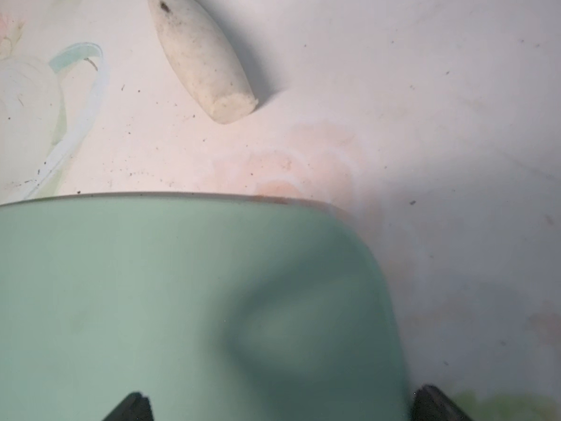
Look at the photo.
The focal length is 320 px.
For the fingers to line up with the white speckled knife, the hand should shift 2.9 cm to the left.
The forward offset of the white speckled knife from the gripper's fingertips along the gripper's pointing direction is 8.0 cm.
Relative to where the jaws point in the wrist view, the white speckled knife is 8.7 cm up.
